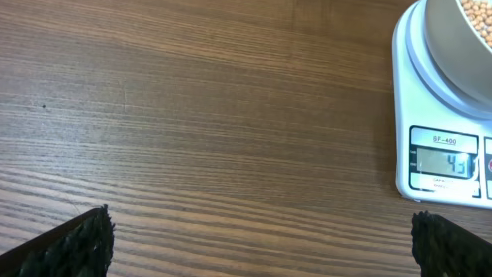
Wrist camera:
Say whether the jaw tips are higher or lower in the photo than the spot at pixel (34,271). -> higher
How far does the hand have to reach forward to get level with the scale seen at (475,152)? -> ~171mm
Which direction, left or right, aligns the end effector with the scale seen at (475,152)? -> right
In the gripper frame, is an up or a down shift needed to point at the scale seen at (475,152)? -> down
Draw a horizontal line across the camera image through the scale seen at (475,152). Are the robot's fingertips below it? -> yes
